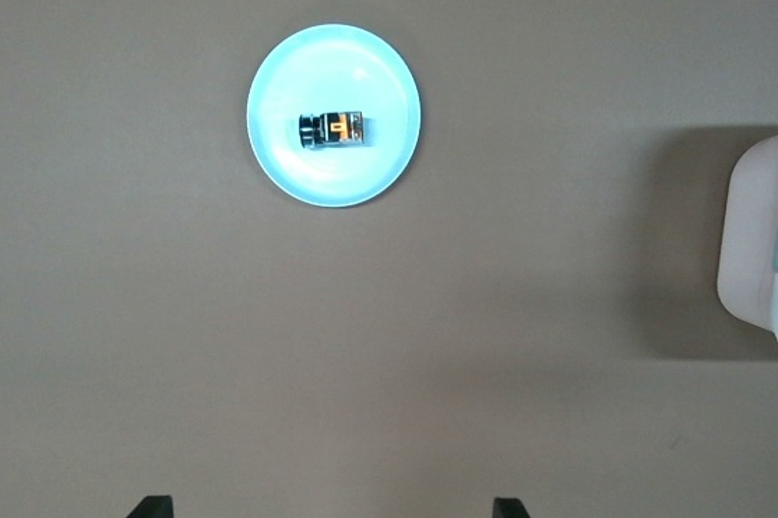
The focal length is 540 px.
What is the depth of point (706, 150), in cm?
57.9
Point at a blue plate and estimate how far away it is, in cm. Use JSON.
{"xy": [330, 66], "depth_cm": 57.2}
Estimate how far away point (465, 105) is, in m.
0.581
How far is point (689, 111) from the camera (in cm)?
57.3
